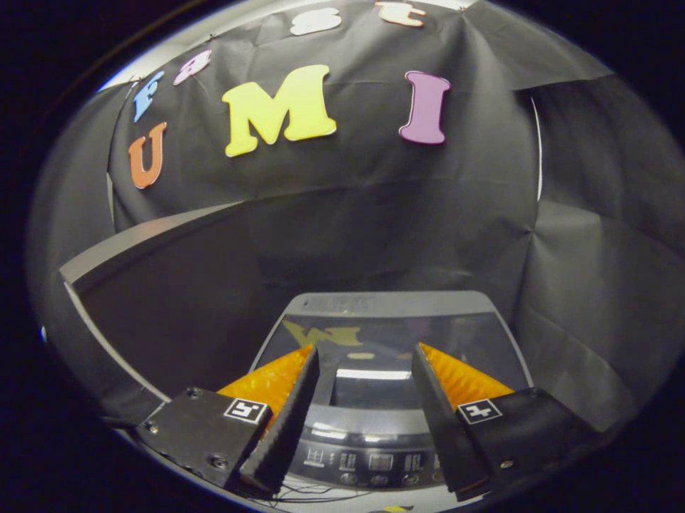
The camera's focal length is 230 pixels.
point 552,263 camera range:
43.1 cm
3D distance between point 474,119 and the washing machine at 374,302:
68.4 cm
viewer distance to the washing machine at 374,302:
36.1 cm
depth reading for point 438,237:
73.7 cm
